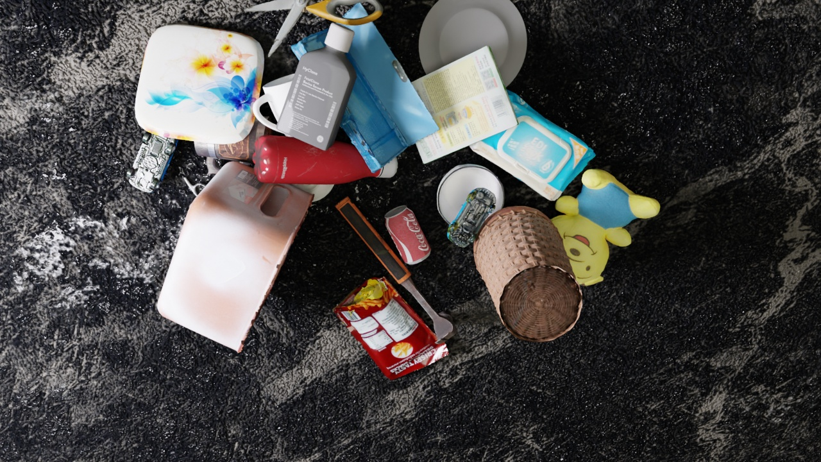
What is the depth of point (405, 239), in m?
1.015
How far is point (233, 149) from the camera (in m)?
0.930
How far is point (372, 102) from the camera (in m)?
0.864
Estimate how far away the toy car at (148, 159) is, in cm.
98.2
